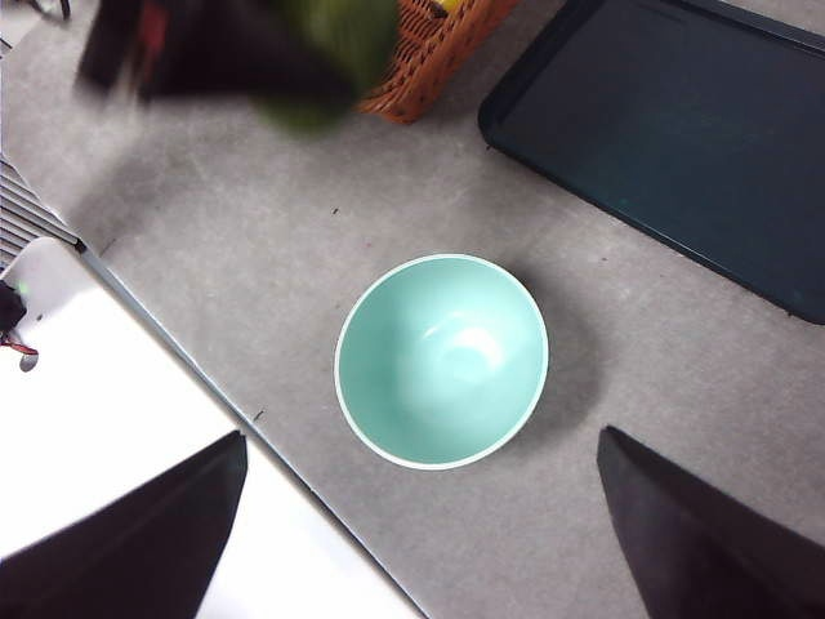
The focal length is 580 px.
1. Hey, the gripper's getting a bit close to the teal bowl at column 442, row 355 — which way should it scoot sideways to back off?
Left.
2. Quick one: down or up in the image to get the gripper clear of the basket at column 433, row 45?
Down.
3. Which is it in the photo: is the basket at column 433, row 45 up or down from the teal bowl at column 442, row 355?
Up.
